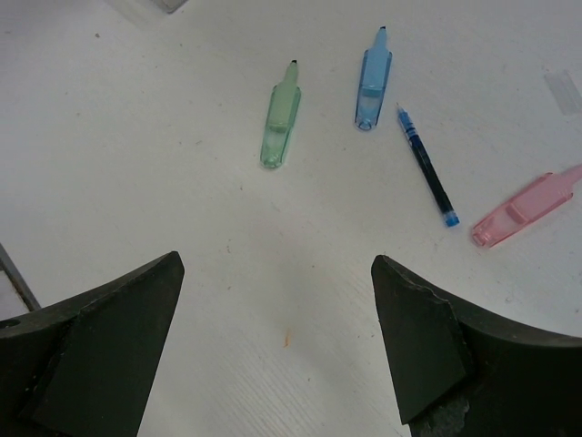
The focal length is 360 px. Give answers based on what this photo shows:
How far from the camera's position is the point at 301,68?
14.01 inches

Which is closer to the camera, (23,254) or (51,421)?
(51,421)

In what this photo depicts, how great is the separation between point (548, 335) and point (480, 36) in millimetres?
363

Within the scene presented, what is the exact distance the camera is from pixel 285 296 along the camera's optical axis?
0.290 metres

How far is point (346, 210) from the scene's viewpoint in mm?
306

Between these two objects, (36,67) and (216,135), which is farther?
(36,67)

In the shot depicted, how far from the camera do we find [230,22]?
0.386 metres

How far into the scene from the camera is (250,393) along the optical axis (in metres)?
0.271

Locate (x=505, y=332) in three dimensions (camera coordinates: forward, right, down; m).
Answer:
(0.073, 0.044, 0.023)

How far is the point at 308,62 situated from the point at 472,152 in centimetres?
17.9

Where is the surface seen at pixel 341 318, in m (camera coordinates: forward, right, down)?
(0.280, 0.039, 0.074)

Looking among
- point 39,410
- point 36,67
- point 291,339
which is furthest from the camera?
point 36,67

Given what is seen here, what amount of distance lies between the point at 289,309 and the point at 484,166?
205mm

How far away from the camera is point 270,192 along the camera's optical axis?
31.9 centimetres

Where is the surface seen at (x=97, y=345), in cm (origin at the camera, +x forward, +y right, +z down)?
(8.7, -4.8, 3.0)

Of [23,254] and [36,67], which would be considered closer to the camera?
[23,254]

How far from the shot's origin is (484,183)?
29.8cm

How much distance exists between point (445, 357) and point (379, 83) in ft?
0.965

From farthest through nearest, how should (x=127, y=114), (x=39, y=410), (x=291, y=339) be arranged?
(x=127, y=114) → (x=291, y=339) → (x=39, y=410)

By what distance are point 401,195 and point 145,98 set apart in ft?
0.902

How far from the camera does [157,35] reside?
0.394 m

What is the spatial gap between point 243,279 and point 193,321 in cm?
5.3

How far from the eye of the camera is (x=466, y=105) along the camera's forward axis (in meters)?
0.322

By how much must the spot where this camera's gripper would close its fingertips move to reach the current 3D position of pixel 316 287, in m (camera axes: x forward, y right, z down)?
(0.140, 0.026, 0.035)

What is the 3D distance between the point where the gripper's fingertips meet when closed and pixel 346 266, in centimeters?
15.2

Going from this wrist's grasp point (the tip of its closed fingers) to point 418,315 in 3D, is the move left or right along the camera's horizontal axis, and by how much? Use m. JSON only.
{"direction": "right", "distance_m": 0.042}

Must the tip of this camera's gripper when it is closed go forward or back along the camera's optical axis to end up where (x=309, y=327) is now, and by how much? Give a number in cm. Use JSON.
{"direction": "forward", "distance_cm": 13.1}
